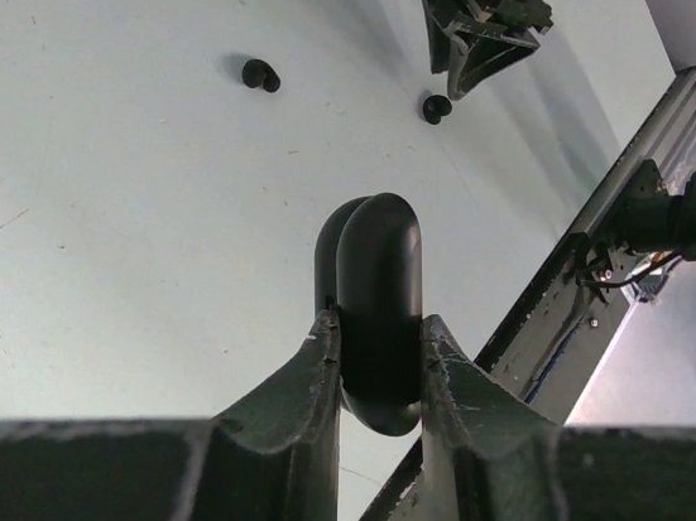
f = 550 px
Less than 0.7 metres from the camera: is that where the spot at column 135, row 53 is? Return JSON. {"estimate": true}
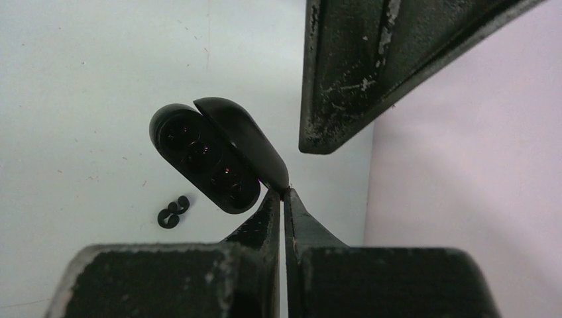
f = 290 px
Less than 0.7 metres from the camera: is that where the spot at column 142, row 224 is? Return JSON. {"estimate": true}
